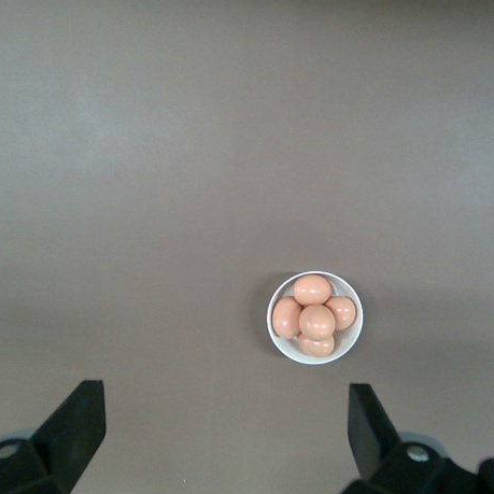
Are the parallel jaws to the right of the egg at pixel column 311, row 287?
No
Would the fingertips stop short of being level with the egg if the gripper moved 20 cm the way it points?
Yes
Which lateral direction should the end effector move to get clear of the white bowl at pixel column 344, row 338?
Left
